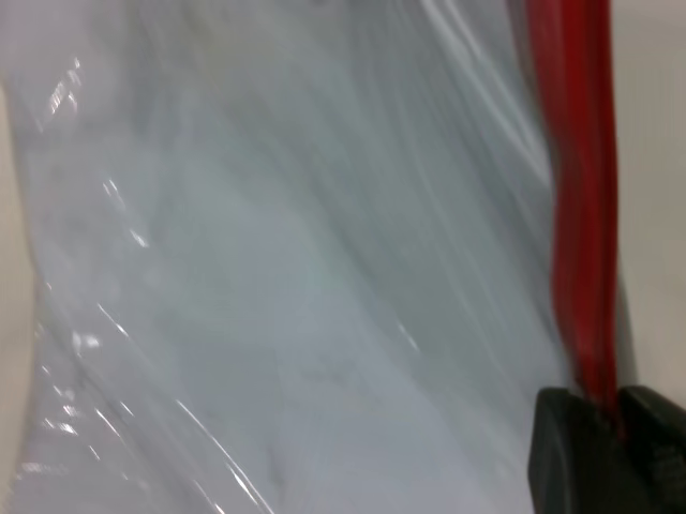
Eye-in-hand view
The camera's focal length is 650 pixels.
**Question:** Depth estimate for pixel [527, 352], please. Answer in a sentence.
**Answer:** Pixel [527, 352] is at a depth of 8.4 inches.

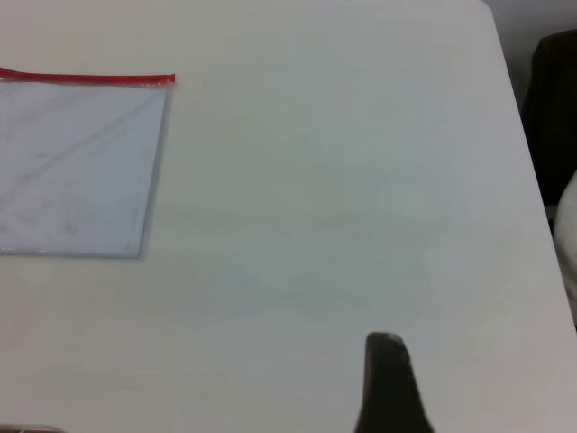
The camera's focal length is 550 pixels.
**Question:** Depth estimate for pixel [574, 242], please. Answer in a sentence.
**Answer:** Pixel [574, 242] is at a depth of 26.8 inches.

